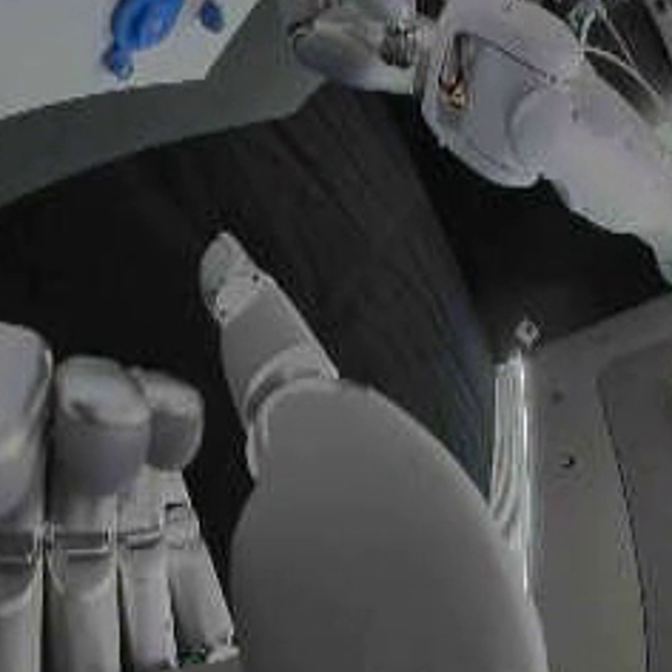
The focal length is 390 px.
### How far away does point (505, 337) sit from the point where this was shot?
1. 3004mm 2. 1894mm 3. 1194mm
1

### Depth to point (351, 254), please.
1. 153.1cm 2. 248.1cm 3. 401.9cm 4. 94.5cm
1

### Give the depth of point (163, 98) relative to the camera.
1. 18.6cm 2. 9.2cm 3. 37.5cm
3

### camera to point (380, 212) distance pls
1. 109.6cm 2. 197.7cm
2

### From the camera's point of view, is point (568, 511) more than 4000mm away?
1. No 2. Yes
1

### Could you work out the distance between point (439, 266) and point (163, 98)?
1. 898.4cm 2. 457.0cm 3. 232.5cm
3

